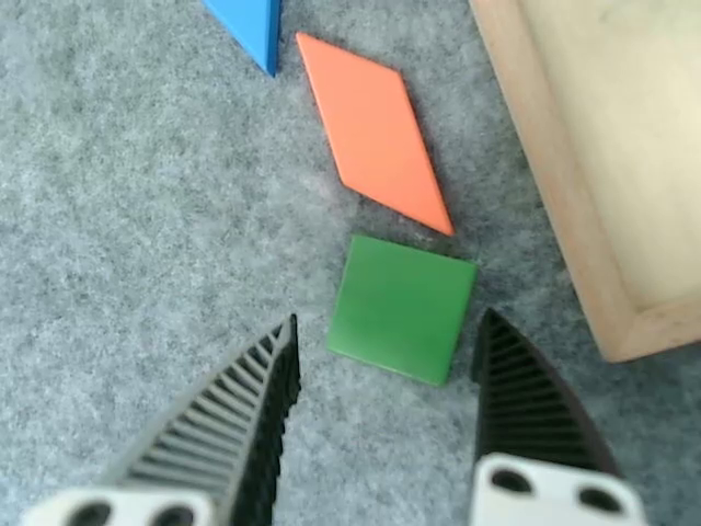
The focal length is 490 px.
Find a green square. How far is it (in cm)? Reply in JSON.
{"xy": [402, 296], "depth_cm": 13.8}
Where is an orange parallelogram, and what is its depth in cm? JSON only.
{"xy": [380, 156], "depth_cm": 14.0}
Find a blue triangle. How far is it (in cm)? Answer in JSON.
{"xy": [252, 21], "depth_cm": 15.1}
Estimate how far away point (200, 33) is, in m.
0.16
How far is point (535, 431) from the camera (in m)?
0.09
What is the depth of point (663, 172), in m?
0.13
